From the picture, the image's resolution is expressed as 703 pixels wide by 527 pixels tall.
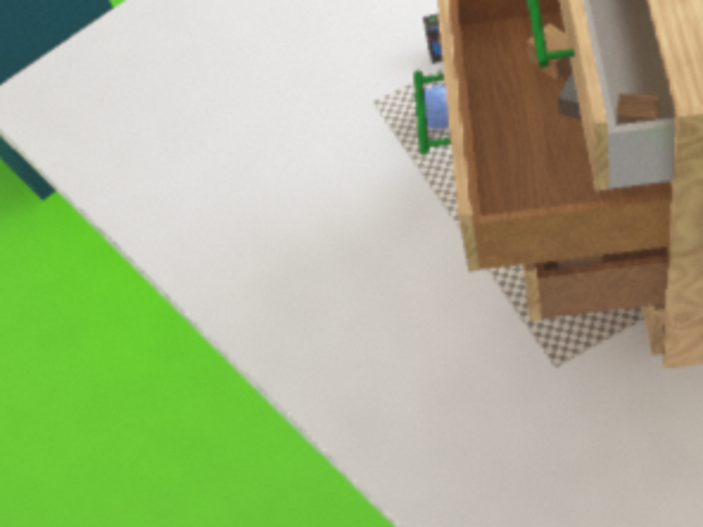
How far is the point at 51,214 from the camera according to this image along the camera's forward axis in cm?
282.8

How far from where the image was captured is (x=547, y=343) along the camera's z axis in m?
1.373

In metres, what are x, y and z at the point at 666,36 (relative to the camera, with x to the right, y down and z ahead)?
(0.275, -0.198, 1.019)

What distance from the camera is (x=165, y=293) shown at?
4.955 feet

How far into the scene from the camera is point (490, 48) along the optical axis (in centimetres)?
133.3

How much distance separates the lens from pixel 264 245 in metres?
1.521

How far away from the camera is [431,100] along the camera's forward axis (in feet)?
5.026

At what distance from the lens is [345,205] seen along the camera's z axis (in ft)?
5.031

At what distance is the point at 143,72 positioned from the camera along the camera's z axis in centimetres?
172.9

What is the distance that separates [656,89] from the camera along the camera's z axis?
1122mm
